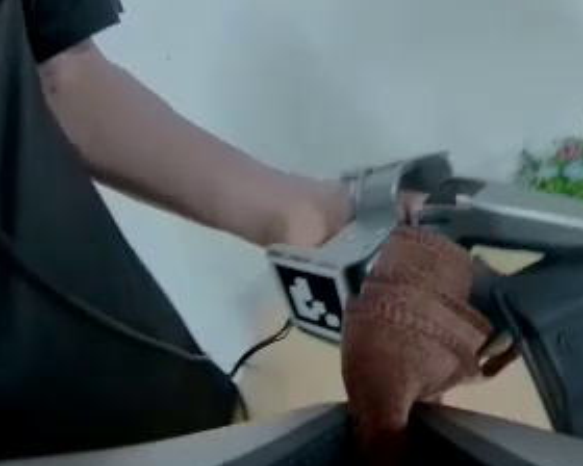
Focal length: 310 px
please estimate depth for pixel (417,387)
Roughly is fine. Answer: About 0.08 m
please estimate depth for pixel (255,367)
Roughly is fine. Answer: About 0.43 m
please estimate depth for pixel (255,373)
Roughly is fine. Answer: About 0.43 m
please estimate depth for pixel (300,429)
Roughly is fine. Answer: About 0.08 m
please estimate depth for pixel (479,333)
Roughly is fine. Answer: About 0.09 m
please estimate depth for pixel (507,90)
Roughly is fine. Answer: About 0.41 m
